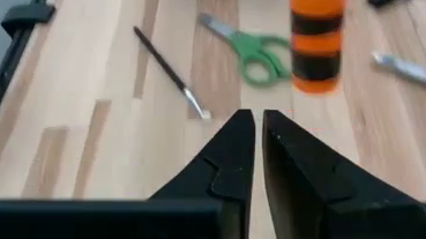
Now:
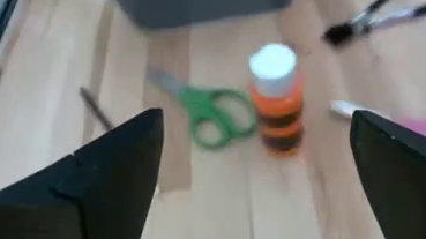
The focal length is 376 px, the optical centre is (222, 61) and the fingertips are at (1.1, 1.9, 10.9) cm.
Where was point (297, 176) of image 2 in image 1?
[336, 110]
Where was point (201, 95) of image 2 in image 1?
[250, 40]
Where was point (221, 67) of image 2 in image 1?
[268, 18]
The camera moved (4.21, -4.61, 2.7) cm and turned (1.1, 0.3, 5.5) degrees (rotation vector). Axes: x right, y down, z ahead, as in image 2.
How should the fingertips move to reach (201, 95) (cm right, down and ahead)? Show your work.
Same point in image 1: (250, 40)
Lens distortion: small
Corrected for the turn = (250, 40) rotated by (-1.1, -0.3, -5.5) degrees = (246, 45)
Parallax in y = 45 − 95 = -50 px
Pixels from centre = 45 − 61 = -16 px
Depth = (focal length × move down − pixels from centre × move ahead) ÷ parallax = (376 × (-4.61) − (-16) × 2.7) ÷ (-50) = (-1733.36 − (-43.2)) ÷ (-50) = -1690.16 ÷ (-50) = 33.8 cm
Right of the camera = (x − centre x) × depth ÷ focal length = (201 − 222) × 33.8 ÷ 376 = -1.9 cm
Down from the camera = (y − centre y) × depth ÷ focal length = (95 − 61) × 33.8 ÷ 376 = 3.1 cm
Offset = (right, down, depth) − fingertips = (-1.9, 3.1, 33.8) − (1.1, 1.9, 10.9) = (-3.0, 1.2, 22.9) cm
If I closed now, would that point be between the fingertips? no
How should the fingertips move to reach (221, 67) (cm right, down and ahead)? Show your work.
Same point in image 1: (268, 18)
Lens distortion: small
Corrected for the turn = (268, 18) rotated by (-1.1, -0.3, -5.5) degrees = (262, 21)
Parallax in y = 21 − 67 = -46 px
Pixels from centre = 21 − 61 = -40 px
Depth = (focal length × move down − pixels from centre × move ahead) ÷ parallax = (376 × (-4.61) − (-40) × 2.7) ÷ (-46) = (-1733.36 − (-108)) ÷ (-46) = -1625.36 ÷ (-46) = 35.3 cm
Right of the camera = (x − centre x) × depth ÷ focal length = (221 − 222) × 35.3 ÷ 376 = -0.1 cm
Down from the camera = (y − centre y) × depth ÷ focal length = (67 − 61) × 35.3 ÷ 376 = 0.6 cm
Offset = (right, down, depth) − fingertips = (-0.1, 0.6, 35.3) − (1.1, 1.9, 10.9) = (-1.2, -1.3, 24.4) cm
If I closed now, would that point be between the fingertips? no
